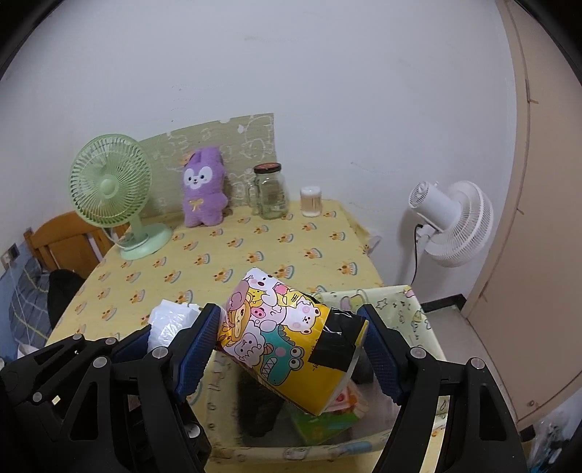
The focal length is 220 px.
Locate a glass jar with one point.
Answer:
(271, 197)

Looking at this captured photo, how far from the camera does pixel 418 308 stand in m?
0.191

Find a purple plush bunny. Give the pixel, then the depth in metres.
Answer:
(202, 187), 0.554 metres

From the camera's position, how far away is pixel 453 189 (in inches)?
22.31

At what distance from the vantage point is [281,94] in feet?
1.698

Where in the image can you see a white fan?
(453, 224)

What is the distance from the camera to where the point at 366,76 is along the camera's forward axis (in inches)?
19.02

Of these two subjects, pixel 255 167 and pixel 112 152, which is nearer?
pixel 112 152

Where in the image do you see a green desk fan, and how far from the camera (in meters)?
[111, 191], 0.354 meters

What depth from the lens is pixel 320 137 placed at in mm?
594

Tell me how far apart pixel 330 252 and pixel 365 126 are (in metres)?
0.420

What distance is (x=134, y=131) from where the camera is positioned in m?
0.514

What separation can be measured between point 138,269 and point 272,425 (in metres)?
0.465

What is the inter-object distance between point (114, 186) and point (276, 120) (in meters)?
0.457

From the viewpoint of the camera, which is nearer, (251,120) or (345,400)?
(345,400)

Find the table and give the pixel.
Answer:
[255,262]

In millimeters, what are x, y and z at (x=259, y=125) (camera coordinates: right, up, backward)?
(-84, 352, -567)

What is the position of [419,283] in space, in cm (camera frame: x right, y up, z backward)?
(64.0, -16.6, -96.2)

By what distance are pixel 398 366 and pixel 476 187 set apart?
0.702 metres

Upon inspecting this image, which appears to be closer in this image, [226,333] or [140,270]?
[226,333]

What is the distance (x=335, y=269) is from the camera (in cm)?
40.9

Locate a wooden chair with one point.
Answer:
[64,242]

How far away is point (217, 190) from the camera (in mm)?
578
